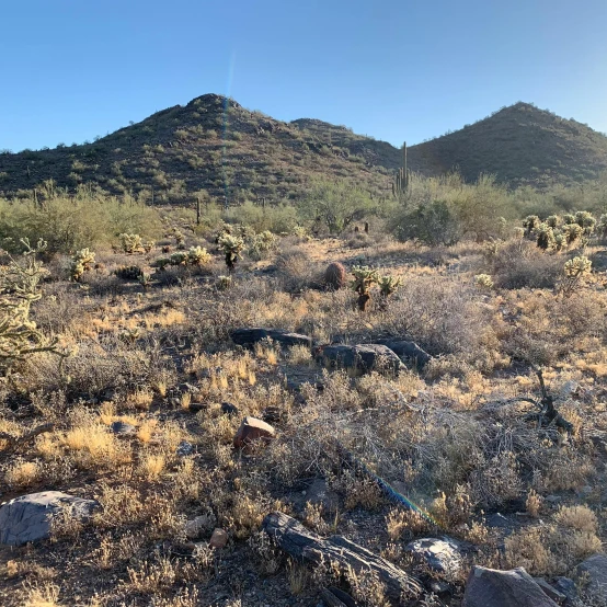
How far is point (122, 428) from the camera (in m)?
4.781
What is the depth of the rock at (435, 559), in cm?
298.7
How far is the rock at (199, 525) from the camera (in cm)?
332.8
